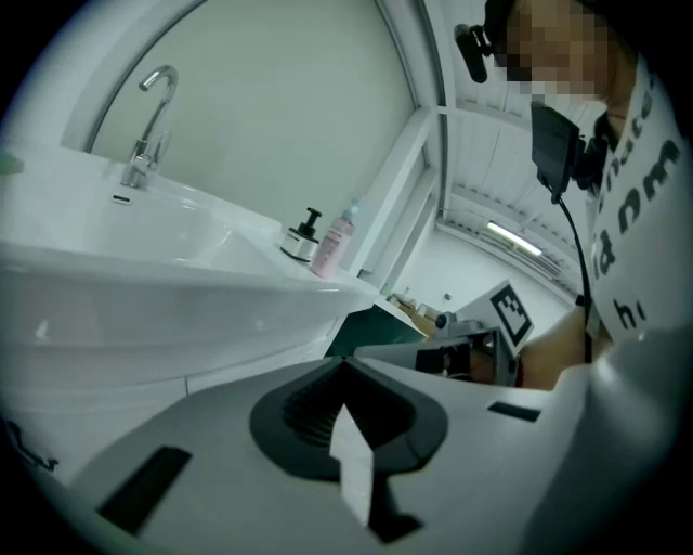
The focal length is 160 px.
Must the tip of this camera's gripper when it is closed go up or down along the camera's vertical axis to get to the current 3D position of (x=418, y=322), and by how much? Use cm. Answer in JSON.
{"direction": "down", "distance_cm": 68.6}

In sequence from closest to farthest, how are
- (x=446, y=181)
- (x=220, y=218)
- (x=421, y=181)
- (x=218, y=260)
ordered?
(x=218, y=260) → (x=220, y=218) → (x=421, y=181) → (x=446, y=181)

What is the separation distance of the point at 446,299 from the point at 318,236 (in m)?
3.711

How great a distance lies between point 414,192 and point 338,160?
1.675 meters

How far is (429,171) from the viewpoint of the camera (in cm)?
204.9

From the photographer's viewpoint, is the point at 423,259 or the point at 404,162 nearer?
the point at 404,162

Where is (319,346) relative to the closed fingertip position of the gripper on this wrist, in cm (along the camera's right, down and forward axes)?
(-6.8, 10.8, 26.1)

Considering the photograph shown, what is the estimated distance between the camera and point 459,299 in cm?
348.6

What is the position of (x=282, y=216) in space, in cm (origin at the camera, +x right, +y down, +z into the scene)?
(-34.5, -34.1, 82.8)

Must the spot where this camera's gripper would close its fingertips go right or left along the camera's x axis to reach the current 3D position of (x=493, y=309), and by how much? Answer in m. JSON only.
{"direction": "right", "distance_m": 0.125}

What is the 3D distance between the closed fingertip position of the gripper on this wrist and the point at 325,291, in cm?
10.0

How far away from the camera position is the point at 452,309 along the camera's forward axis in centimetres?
354.3

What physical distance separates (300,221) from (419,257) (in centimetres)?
358.4

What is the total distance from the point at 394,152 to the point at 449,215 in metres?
3.059

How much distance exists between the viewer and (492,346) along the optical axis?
4.37 inches

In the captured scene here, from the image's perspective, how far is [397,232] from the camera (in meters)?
2.188

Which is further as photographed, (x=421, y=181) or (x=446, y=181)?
(x=446, y=181)

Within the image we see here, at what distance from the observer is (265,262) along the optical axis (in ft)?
0.969

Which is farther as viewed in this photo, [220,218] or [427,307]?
[427,307]

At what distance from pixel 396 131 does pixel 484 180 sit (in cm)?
195.9

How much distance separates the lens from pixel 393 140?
1.211 metres

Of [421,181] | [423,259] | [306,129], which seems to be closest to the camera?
[306,129]

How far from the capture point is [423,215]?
280.7 centimetres

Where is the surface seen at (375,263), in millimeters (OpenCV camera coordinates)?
(415, -205, 2243)

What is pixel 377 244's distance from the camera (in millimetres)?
1995

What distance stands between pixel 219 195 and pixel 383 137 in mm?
1310

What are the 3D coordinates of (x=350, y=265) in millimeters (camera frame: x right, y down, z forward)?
(42, -115, 1368)
